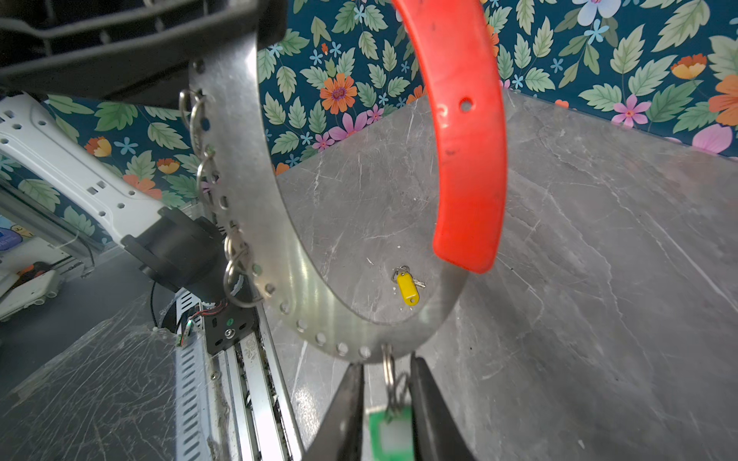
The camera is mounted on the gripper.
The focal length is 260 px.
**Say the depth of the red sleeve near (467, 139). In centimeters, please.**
The red sleeve near (467, 139) sits 6.5cm from the camera.

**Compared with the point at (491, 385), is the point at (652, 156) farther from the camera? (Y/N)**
Y

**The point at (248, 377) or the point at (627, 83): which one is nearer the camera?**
Depth-wise, of the point at (248, 377) and the point at (627, 83), the nearer is the point at (248, 377).

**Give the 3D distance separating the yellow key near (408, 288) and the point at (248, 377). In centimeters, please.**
distance from the yellow key near (408, 288) to the point at (248, 377) is roughly 23.4cm

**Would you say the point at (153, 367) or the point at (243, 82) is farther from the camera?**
Checking the point at (153, 367) against the point at (243, 82), the farther from the camera turns out to be the point at (153, 367).

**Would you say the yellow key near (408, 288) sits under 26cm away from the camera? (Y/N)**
N

